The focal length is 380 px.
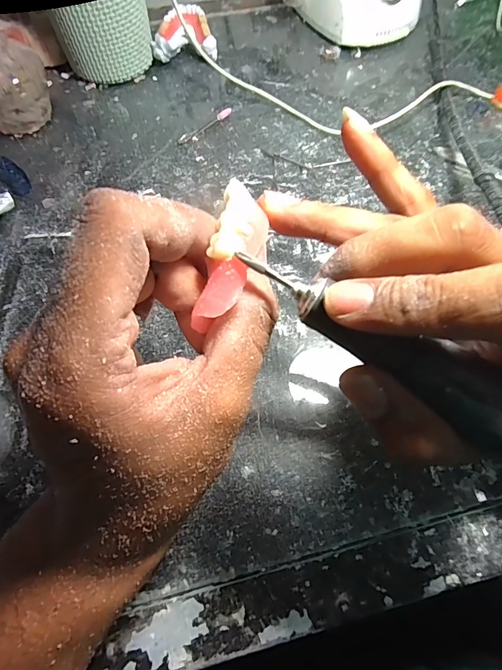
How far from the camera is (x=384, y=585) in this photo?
0.674 feet

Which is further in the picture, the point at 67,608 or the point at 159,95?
the point at 159,95

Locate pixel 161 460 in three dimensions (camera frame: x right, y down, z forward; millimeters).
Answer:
(-27, 38, 115)

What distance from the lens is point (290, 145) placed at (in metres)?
0.35

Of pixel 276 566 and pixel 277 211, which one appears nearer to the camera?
pixel 277 211

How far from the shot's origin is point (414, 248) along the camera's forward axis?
0.355 feet

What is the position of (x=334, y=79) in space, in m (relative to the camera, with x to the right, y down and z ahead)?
(0.087, -0.265, 0.392)

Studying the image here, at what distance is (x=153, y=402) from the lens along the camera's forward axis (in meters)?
0.11

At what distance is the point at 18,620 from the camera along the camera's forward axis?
133 mm

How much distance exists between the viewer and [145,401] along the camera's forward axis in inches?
4.25

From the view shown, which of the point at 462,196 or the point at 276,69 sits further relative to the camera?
the point at 276,69

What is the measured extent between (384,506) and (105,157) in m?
0.35

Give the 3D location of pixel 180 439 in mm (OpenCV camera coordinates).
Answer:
(-22, 32, 118)

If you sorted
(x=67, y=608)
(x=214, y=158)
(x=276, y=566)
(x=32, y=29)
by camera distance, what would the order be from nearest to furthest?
(x=67, y=608)
(x=276, y=566)
(x=214, y=158)
(x=32, y=29)

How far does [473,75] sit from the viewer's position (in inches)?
15.46

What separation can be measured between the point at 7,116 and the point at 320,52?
318mm

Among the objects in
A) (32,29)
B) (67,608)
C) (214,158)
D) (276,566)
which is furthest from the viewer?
(32,29)

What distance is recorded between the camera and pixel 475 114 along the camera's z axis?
0.36 m

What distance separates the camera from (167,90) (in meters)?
0.39

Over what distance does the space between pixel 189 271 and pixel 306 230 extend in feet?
0.15

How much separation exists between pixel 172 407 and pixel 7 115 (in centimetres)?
36.3

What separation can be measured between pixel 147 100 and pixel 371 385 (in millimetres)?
389

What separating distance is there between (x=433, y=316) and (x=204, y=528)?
7.09 inches
